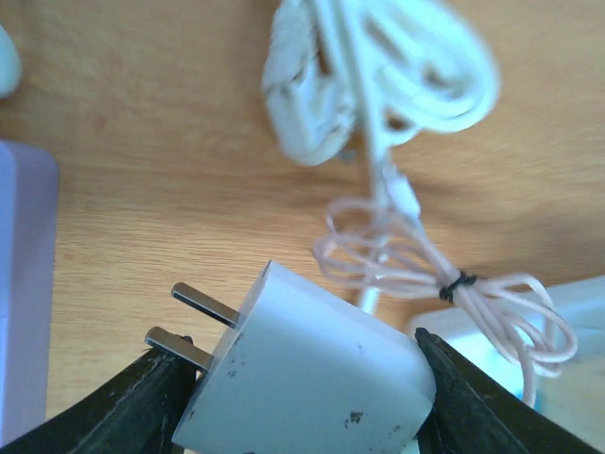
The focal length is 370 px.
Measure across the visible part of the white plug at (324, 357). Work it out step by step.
True size ≈ 5.0 cm
Edges: (197, 357), (424, 357)
Size in pixels = 424 - 197 = 227 px
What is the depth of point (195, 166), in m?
0.15
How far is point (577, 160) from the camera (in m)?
0.20
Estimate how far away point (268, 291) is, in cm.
7.4
